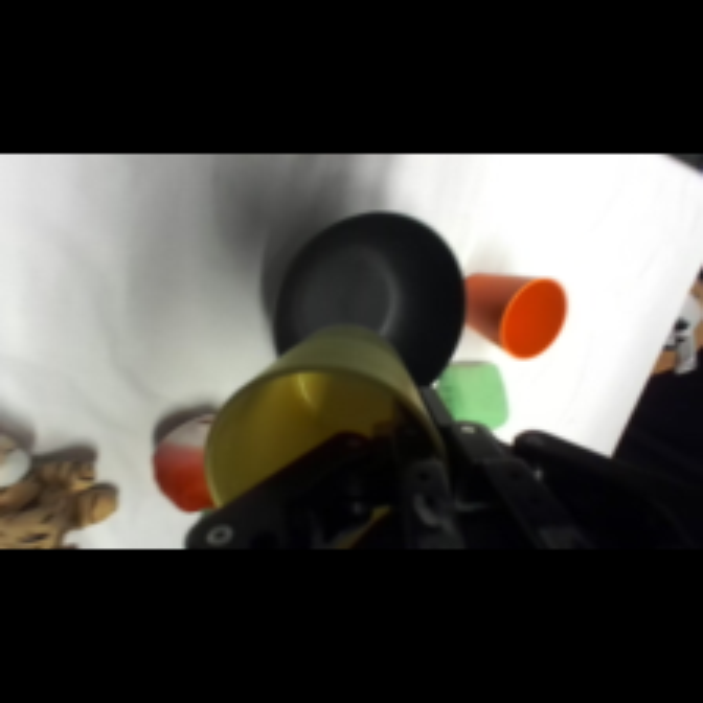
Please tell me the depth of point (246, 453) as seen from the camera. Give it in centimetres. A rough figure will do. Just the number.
15

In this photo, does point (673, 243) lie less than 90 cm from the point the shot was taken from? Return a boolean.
True

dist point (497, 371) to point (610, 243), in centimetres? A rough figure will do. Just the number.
22

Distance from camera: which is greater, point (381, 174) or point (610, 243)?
point (610, 243)

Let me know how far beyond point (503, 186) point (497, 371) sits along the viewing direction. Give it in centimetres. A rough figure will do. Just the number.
7

